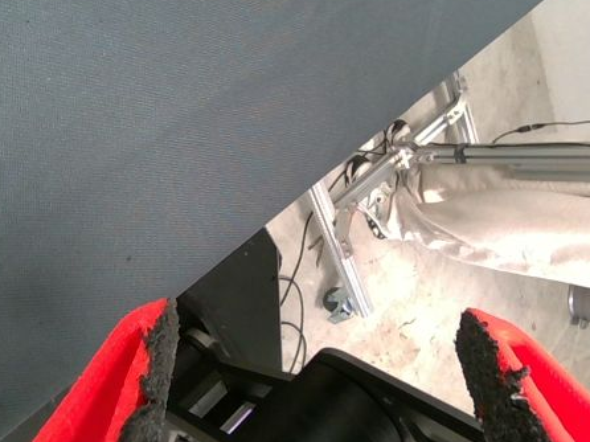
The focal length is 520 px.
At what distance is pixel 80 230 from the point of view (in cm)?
18.3

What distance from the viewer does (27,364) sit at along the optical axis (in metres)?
0.176

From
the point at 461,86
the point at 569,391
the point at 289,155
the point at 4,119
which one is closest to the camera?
the point at 569,391

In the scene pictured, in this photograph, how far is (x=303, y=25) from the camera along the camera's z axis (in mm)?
240

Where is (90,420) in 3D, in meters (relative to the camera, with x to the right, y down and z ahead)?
(-0.028, 0.027, 0.069)

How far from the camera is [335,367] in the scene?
52.6cm

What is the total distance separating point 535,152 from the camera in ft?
4.218

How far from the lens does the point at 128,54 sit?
18.8 centimetres

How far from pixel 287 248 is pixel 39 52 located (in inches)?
50.01

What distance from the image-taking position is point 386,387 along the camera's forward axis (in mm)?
492

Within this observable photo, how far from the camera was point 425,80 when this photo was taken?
30.3 cm

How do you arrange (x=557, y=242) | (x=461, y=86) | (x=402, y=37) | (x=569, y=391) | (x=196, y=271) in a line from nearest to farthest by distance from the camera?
(x=569, y=391)
(x=196, y=271)
(x=402, y=37)
(x=557, y=242)
(x=461, y=86)

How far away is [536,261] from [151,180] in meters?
1.296

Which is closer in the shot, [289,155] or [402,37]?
[289,155]

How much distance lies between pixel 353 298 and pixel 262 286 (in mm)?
570

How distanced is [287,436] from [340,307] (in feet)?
3.455

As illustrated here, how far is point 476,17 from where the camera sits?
0.329 metres

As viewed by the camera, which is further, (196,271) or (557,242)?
(557,242)

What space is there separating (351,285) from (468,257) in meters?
0.332

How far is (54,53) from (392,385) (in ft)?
1.374

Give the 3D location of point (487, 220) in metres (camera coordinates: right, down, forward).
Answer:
(0.501, -0.003, 1.369)

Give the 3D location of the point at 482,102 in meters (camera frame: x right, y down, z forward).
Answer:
(0.735, -0.467, 2.036)

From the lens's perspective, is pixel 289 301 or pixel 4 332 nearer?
pixel 4 332
